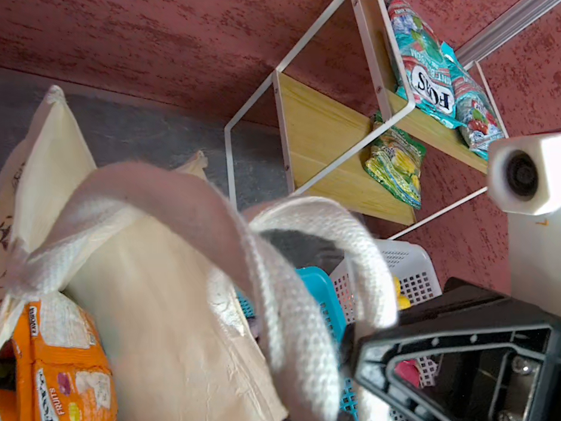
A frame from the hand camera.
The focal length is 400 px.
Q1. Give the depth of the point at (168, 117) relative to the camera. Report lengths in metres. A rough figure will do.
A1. 0.67 metres.

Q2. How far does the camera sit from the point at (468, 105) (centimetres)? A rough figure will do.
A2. 51 centimetres.

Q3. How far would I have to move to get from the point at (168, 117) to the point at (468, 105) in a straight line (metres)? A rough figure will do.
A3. 0.45 metres.

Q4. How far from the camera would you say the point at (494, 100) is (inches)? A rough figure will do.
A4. 30 inches.

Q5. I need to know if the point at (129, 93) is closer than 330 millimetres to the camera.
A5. No.

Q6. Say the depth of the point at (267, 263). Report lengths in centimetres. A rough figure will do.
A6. 9 centimetres.

